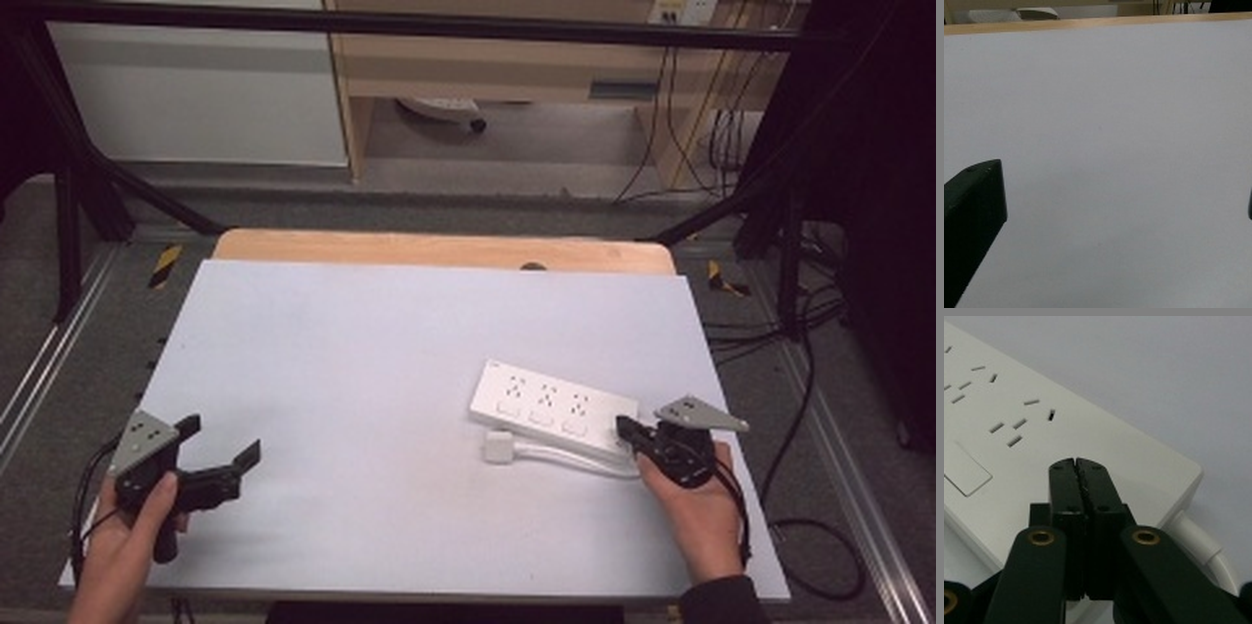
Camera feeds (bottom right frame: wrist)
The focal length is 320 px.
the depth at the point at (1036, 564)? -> 6.1 centimeters
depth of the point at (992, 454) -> 13.5 centimeters
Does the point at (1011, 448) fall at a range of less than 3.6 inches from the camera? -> nope
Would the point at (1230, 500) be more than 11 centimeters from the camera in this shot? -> yep
